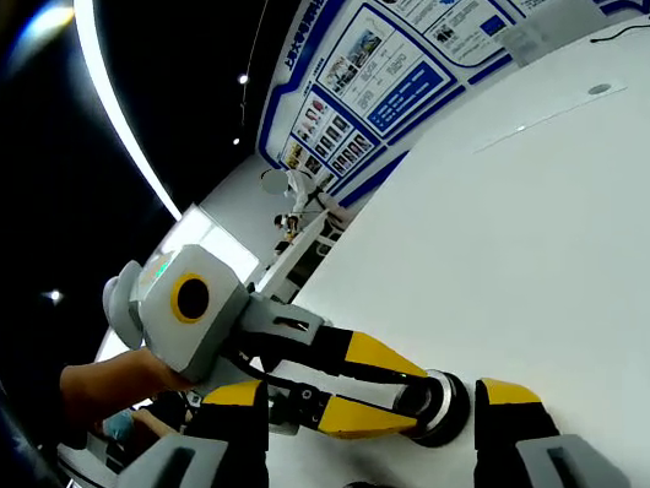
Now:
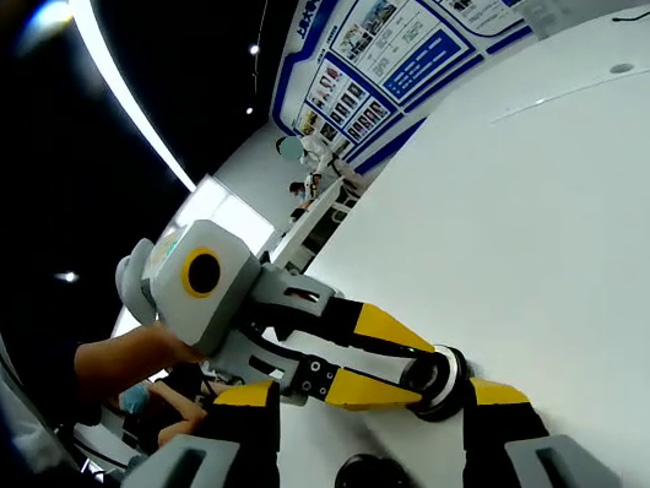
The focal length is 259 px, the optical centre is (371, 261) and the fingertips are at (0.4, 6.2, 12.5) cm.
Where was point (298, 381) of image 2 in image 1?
[289, 410]
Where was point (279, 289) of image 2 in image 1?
[267, 318]
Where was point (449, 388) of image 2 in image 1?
[444, 411]
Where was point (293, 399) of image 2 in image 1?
[284, 427]
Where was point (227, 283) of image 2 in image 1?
[216, 310]
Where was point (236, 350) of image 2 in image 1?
[224, 377]
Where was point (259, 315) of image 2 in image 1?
[247, 345]
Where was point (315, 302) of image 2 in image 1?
[305, 331]
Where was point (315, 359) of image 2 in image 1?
[306, 387]
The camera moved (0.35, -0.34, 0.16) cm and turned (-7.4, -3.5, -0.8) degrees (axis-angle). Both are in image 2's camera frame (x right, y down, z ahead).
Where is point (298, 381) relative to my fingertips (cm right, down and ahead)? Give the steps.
Same point in image 1: (289, 410)
Lens distortion: too large to triangulate
Depth by eye ~ 13.1 cm
Right of the camera ~ -4.1 cm
Down from the camera ~ 6.8 cm
Offset = (right, down, depth) - fingertips = (-4.1, 6.8, 13.1) - (0.4, 6.2, 12.5) = (-4.5, 0.6, 0.6) cm
Between the fingers? maybe
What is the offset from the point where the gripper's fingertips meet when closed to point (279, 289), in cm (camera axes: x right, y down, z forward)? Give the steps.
Same point in image 1: (267, 318)
Lens distortion: small
Corrected for the turn = (267, 318) rotated by (7.4, 3.5, 0.8) degrees = (286, 282)
Shift in x = 286 - 279 = 7 px, too small to triangulate
Depth by eye ~ 16.8 cm
Right of the camera ~ -6.3 cm
Down from the camera ~ 1.9 cm
Offset = (right, down, depth) - fingertips = (-6.3, 1.9, 16.8) - (0.4, 6.2, 12.5) = (-6.7, -4.3, 4.3) cm
Between the fingers? no
